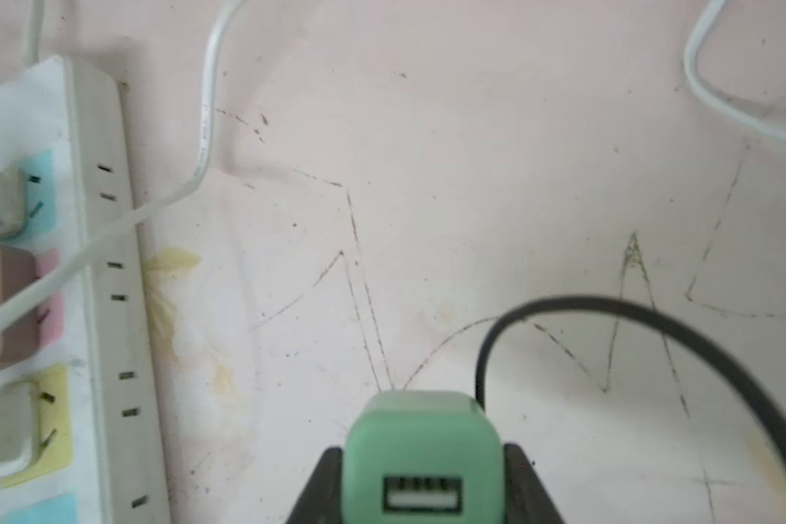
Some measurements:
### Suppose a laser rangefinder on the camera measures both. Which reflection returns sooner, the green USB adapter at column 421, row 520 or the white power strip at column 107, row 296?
The green USB adapter

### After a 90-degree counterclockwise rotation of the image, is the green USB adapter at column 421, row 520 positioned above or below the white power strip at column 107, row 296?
Above

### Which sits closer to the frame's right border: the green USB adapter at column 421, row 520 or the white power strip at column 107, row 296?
The green USB adapter

